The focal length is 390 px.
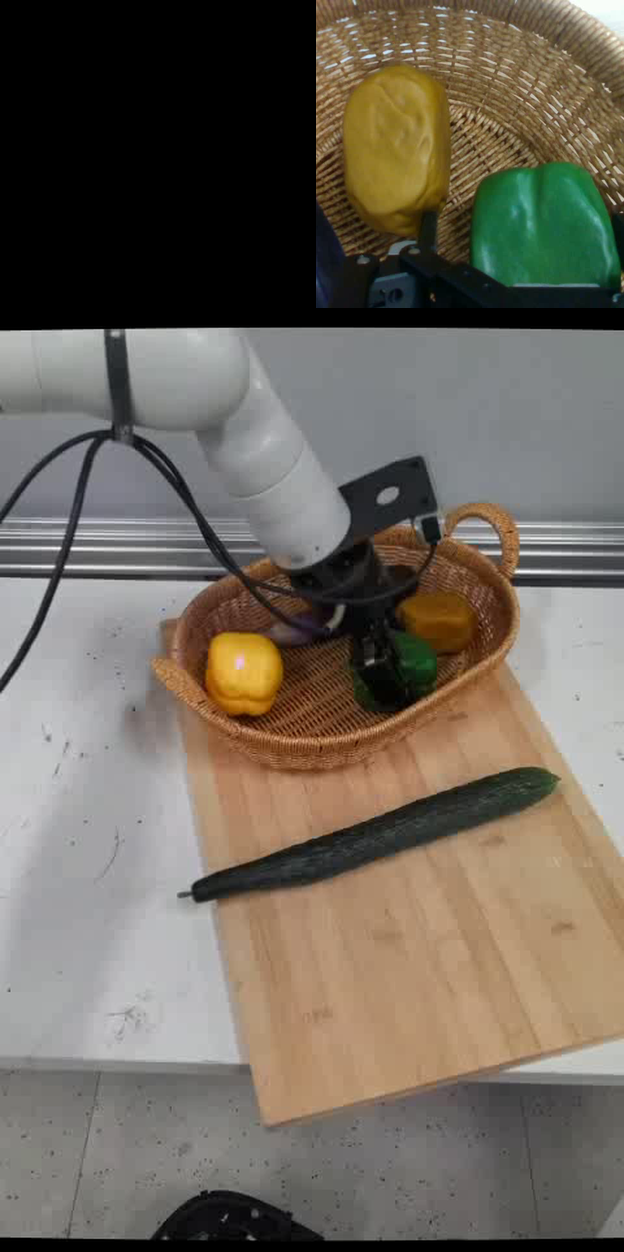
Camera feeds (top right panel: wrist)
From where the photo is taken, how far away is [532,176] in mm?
173

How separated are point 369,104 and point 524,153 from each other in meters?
0.096

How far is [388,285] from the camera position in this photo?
119mm

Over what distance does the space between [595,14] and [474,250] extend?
0.581 feet

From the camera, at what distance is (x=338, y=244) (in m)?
0.216

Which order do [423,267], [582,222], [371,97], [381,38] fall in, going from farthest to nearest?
[381,38], [371,97], [582,222], [423,267]

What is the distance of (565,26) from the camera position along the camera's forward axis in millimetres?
178

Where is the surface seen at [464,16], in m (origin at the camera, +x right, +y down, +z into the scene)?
(-0.003, -0.072, 0.203)

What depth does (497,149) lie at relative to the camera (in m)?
0.235

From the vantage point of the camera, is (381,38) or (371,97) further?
(381,38)

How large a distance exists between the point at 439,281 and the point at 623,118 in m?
0.116

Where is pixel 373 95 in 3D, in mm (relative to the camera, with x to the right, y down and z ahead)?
(-46, -28, 185)

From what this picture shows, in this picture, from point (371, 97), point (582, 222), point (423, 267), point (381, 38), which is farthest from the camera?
point (381, 38)

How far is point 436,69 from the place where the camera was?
0.765 feet

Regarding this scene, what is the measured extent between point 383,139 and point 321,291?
8.3cm

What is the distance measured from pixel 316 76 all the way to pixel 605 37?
0.507 feet

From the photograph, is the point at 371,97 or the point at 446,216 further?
the point at 446,216

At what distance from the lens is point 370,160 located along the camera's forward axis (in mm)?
179

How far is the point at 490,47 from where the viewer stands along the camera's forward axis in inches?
8.38

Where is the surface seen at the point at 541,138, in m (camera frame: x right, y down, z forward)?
(0.041, -0.009, 0.224)

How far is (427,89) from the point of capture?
19.1cm

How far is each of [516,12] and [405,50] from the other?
0.231ft
